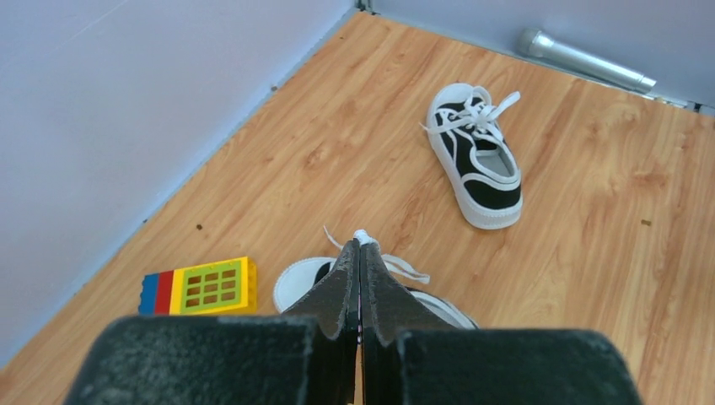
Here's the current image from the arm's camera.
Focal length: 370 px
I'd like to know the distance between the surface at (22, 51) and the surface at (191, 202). 0.256 m
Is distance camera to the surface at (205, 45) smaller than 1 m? Yes
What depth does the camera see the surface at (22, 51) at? 0.351 m
